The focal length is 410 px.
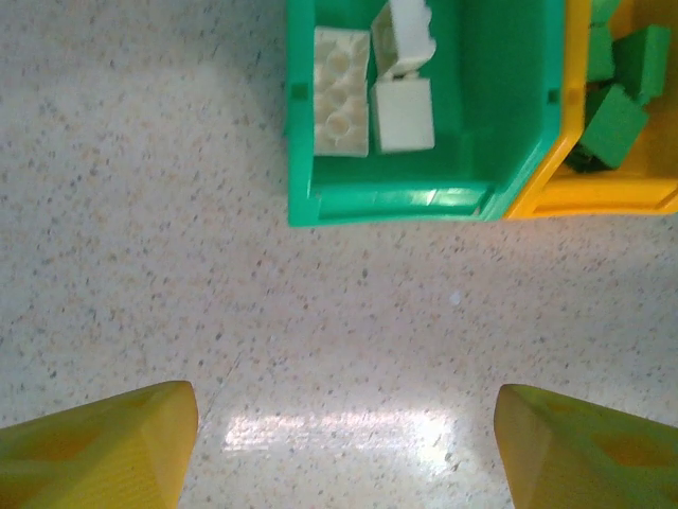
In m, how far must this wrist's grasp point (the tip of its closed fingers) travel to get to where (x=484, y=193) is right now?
0.158

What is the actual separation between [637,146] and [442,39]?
142 millimetres

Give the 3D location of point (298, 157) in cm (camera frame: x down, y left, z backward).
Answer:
(-4.1, 1.7, -17.4)

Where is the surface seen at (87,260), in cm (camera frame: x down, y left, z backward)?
(0.4, 13.8, -22.5)

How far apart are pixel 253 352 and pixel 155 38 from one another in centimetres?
18.3

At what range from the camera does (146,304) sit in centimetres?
23.4

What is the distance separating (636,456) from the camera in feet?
0.223

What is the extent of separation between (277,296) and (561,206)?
17.3cm

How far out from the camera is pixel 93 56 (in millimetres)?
215

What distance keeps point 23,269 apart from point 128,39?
13.6 cm

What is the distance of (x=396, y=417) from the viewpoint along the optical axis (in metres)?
0.270

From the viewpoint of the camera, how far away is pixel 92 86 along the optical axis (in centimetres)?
21.7

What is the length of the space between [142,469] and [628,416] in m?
0.085

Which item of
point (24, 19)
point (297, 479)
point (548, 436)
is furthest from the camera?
point (297, 479)

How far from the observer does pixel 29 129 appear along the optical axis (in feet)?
0.700

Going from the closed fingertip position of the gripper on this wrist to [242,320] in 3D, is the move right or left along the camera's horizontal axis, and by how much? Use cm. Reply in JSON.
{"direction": "left", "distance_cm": 5.9}

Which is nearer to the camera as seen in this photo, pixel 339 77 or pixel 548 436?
pixel 548 436

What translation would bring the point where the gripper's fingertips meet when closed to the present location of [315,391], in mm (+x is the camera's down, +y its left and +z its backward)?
(52, 16, -164)

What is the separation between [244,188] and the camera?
0.777 ft

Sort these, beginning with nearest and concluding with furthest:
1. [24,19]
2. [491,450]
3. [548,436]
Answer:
[548,436] → [24,19] → [491,450]

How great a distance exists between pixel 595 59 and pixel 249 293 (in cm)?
25.1

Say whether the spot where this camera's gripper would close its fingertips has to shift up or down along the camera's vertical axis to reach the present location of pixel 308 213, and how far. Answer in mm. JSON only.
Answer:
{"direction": "up", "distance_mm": 55}

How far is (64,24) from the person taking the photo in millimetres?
211

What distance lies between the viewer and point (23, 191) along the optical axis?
0.708 feet

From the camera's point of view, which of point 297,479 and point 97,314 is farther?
point 297,479

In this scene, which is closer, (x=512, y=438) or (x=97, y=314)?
(x=512, y=438)

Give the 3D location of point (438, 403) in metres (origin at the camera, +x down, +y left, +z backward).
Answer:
(0.100, -0.066, -0.274)
